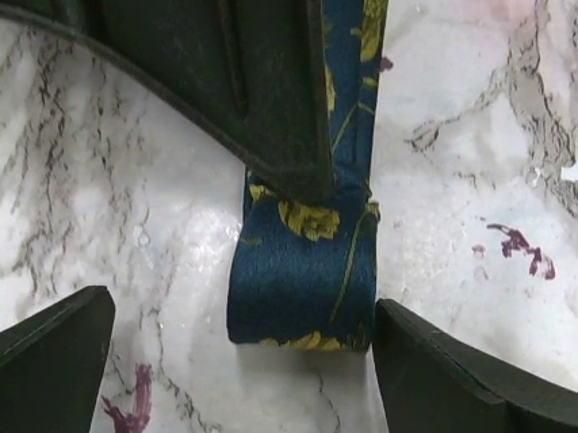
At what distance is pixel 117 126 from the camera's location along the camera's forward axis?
0.609 feet

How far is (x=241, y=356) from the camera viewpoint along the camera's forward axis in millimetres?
161

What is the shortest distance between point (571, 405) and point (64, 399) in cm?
10.6

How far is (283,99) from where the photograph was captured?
0.465ft

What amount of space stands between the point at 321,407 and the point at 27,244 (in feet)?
0.356

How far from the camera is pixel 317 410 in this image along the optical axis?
0.157 m

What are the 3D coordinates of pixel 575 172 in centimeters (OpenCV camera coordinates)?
(9.8, -1.5, 18.8)

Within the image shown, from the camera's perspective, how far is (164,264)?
0.170 m

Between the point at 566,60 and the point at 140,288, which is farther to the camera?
the point at 566,60

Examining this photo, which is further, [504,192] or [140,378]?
[504,192]

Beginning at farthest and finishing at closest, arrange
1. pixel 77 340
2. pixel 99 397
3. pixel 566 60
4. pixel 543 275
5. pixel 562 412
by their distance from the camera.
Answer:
1. pixel 566 60
2. pixel 543 275
3. pixel 99 397
4. pixel 77 340
5. pixel 562 412

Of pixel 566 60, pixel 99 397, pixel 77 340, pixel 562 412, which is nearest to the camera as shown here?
pixel 562 412

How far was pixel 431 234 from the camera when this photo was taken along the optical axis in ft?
0.583

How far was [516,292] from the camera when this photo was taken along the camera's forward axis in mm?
172

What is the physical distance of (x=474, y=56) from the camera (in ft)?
0.664

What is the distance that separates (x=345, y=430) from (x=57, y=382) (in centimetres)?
8.4

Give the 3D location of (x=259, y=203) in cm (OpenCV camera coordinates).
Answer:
(-0.8, -0.3, 14.6)

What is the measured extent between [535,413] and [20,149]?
175 millimetres

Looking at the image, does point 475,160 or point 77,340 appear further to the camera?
point 475,160

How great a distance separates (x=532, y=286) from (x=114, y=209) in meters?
0.139

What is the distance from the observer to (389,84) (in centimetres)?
19.7

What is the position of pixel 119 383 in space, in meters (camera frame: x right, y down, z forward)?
(-0.052, 0.051, 0.156)

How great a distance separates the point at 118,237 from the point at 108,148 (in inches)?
1.31
